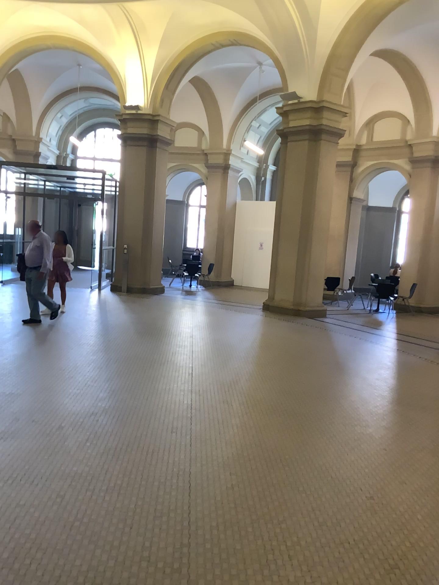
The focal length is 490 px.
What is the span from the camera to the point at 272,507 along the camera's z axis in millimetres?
2924

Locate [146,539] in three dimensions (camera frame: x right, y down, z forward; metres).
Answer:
(-0.38, 1.32, 2.54)

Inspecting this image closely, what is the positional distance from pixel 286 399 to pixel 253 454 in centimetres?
134

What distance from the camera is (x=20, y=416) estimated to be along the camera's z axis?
4.05m

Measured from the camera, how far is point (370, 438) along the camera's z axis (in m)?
4.08

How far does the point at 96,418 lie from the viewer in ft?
13.5

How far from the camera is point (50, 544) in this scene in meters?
2.45

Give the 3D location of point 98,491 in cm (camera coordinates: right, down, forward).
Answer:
(-74, 126, 297)

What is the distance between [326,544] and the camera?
103 inches

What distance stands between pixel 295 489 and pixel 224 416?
1.29 metres

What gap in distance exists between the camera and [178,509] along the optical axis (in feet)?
9.31

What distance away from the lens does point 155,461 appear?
3.42 metres

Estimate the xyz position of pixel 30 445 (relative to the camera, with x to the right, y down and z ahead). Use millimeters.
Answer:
(-1371, 1158, 3529)

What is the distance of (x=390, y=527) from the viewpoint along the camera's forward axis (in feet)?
9.21
